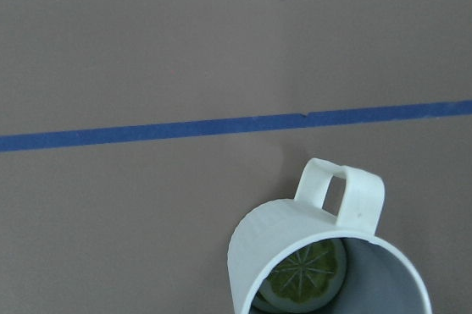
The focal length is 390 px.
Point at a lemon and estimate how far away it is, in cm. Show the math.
Position in the image: (302, 275)
Endpoints: (253, 306), (347, 260)
Apparent size = √((347 - 253)² + (306 - 260)²) = 105 px
True size ≈ 5.9 cm
Depth = focal length × true size / apparent size = 390 × 5.9 / 105 = 21.9 cm
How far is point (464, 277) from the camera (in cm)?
25.9
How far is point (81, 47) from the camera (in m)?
0.24
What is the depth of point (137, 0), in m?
0.24
